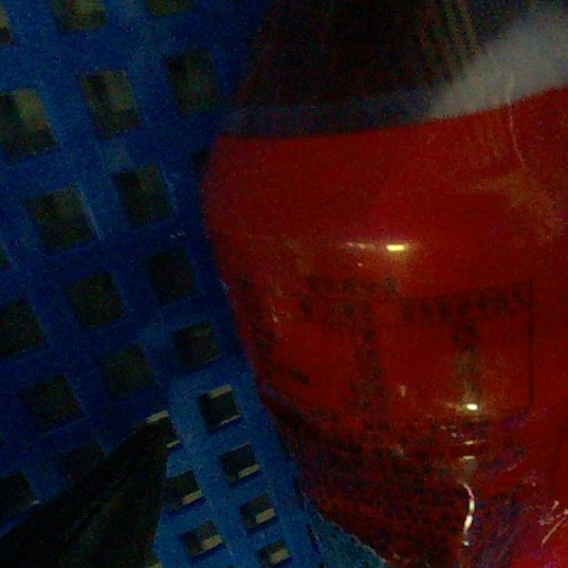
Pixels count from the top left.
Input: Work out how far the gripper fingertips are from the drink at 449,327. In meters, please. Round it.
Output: ~0.05 m.
